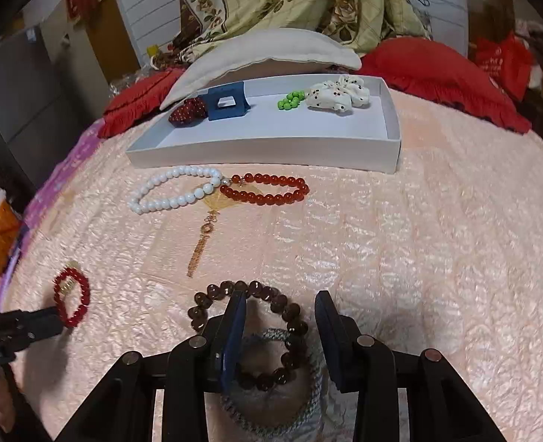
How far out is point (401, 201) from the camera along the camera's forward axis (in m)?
0.157

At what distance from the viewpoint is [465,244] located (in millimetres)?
121

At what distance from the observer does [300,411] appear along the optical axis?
0.276 feet

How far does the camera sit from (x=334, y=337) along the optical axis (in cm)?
7.7

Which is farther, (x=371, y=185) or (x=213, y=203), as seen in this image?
(x=213, y=203)

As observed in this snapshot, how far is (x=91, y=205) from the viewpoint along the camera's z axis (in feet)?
0.865

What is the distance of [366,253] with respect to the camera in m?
0.136

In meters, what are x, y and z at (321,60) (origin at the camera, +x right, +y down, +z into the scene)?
(0.080, -0.270, 0.308)

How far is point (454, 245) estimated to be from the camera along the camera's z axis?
124mm

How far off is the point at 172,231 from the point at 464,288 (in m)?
0.227

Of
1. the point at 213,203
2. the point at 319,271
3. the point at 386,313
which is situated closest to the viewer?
the point at 386,313

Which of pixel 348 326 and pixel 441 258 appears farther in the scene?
pixel 441 258

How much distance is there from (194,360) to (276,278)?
0.267 feet

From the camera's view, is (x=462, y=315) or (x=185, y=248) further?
(x=185, y=248)

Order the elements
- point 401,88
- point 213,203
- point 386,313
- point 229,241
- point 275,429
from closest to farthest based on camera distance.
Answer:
point 275,429, point 386,313, point 229,241, point 213,203, point 401,88

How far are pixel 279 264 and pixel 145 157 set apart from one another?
0.777 ft

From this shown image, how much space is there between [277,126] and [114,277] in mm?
241

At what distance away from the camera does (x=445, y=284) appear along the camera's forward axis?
0.109 metres

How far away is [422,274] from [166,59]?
1.187 meters

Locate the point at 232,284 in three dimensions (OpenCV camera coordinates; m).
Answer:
(-0.025, 0.040, 0.140)

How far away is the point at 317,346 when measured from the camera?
4.19 inches

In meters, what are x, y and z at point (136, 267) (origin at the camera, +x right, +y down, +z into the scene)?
(-0.116, 0.037, 0.168)

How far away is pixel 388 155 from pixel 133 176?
0.309 meters
